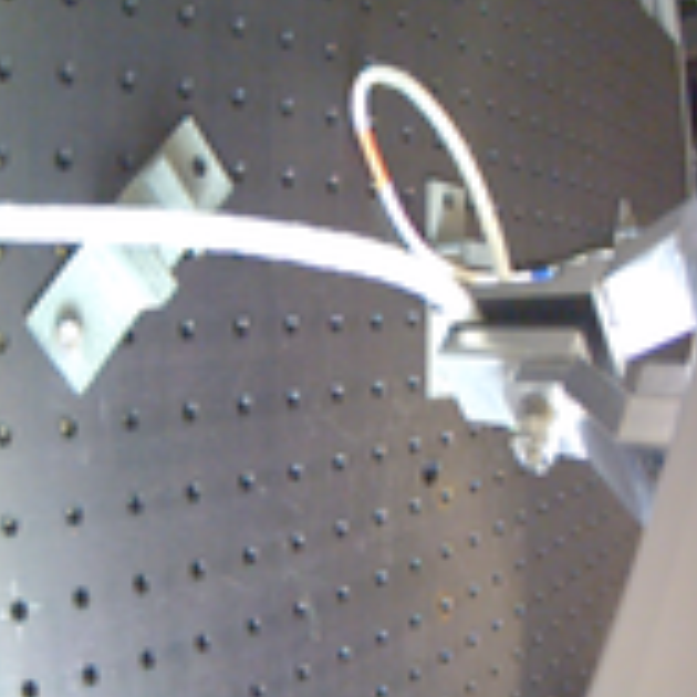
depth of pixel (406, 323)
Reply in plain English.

From the lens, pixel (406, 323) is about 302 millimeters away.

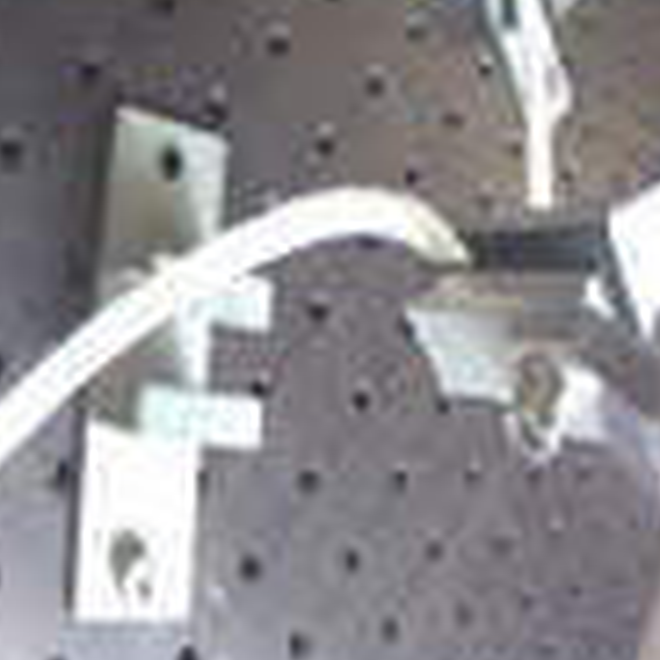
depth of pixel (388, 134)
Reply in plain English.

From the lens, pixel (388, 134) is about 224 millimeters away.

